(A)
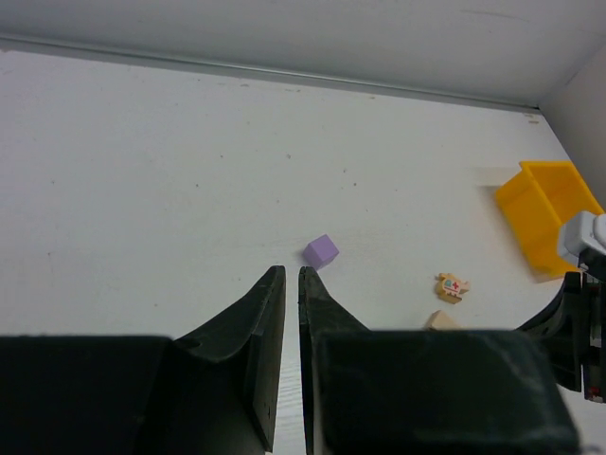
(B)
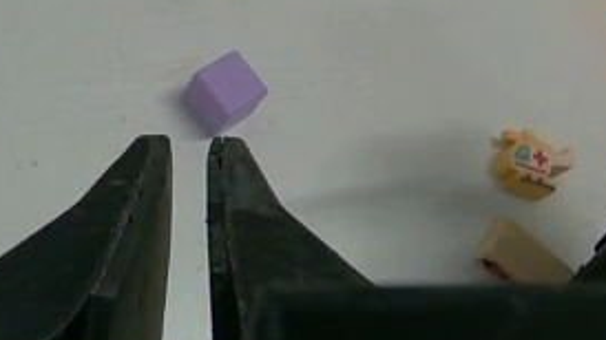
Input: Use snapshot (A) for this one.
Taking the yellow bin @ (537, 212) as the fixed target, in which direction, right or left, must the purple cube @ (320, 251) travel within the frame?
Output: right
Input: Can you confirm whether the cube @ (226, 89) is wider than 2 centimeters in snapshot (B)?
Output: yes
